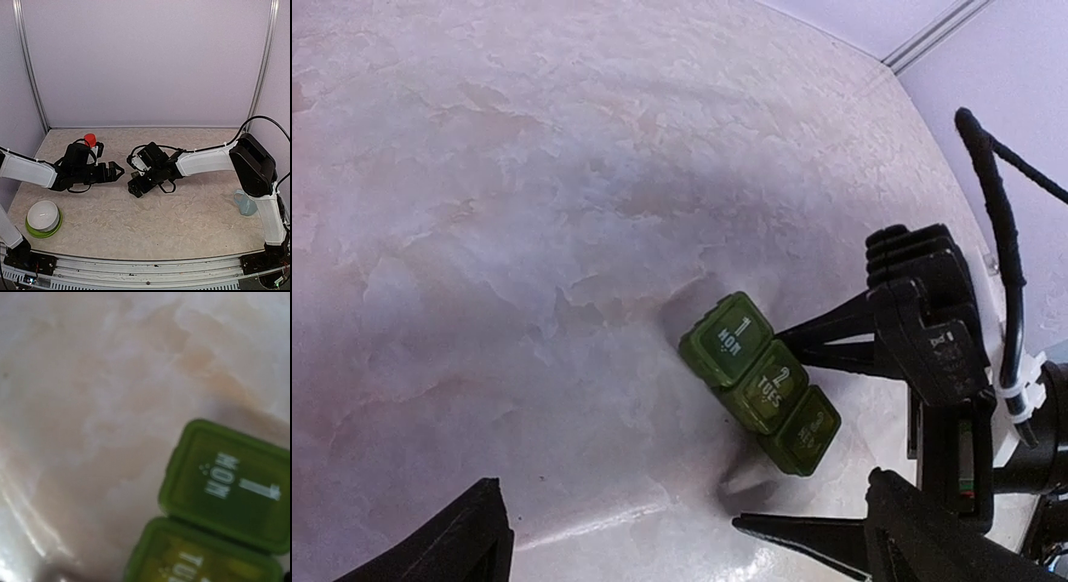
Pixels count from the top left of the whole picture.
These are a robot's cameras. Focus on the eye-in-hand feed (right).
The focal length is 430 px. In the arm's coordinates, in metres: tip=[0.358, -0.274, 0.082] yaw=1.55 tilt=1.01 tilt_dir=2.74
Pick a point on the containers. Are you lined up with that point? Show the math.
Containers: at (760, 388)
Going straight down, the gripper lands at: (588, 494)
Error right in the image ≈ 0.067 m
Error up in the image ≈ 0.045 m
Image right, in the arm's axes = (cos(yaw), sin(yaw)) = (cos(1.55), sin(1.55)) = (0.021, 1.000)
Image up, in the arm's axes = (-sin(yaw), cos(yaw)) = (-1.000, 0.021)
Move = error right * image right + error up * image up = 0.067 * (0.021, 1.000) + 0.045 * (-1.000, 0.021) = (-0.044, 0.068) m
Goal = tip + move = (0.358, -0.274) + (-0.044, 0.068) = (0.314, -0.206) m
Length of the move = sqrt((-0.044)^2 + 0.068^2) = 0.081 m
Lined up (within 0.02 m)? 0.081 >= 0.02, so no
